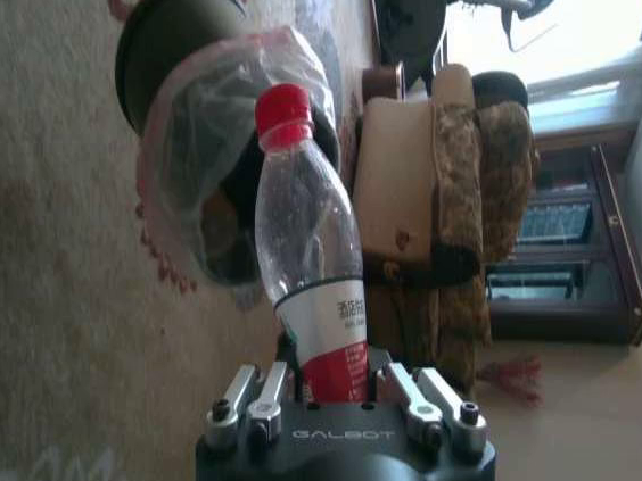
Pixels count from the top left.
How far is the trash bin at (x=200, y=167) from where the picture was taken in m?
0.40 m

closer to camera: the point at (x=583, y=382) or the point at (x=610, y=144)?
the point at (x=583, y=382)

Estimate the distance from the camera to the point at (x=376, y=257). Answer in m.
1.73 m

